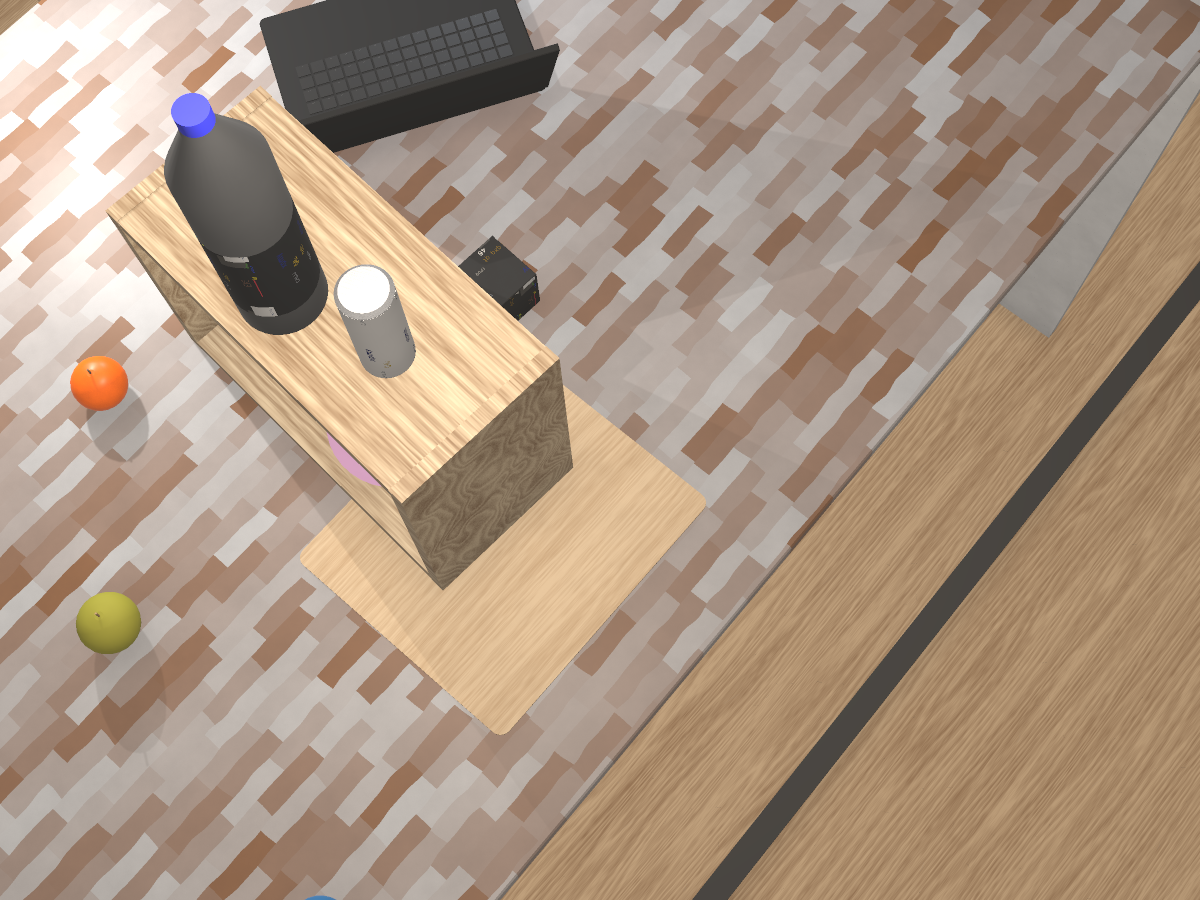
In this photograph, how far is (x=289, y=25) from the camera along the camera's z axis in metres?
1.884

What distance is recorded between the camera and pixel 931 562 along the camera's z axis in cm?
257.2

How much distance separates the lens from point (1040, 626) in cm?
252.8

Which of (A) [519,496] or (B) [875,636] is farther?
(B) [875,636]

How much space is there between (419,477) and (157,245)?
360 mm

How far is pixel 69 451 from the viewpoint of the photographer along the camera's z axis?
1.699 m

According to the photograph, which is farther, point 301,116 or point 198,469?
point 301,116

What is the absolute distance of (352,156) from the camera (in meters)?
1.827

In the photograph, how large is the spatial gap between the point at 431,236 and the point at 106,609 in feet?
1.880

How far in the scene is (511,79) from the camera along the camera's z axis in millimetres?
1730

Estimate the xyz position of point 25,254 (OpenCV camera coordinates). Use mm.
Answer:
(-692, -235, 1791)

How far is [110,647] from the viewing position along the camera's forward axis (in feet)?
5.161

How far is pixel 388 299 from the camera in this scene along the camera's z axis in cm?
127.2

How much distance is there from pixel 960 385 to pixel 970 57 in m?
0.932

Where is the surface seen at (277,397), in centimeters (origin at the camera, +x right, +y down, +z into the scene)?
(-36.7, -6.0, 169.4)

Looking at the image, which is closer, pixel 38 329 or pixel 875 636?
pixel 38 329

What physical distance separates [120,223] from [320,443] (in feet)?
1.122
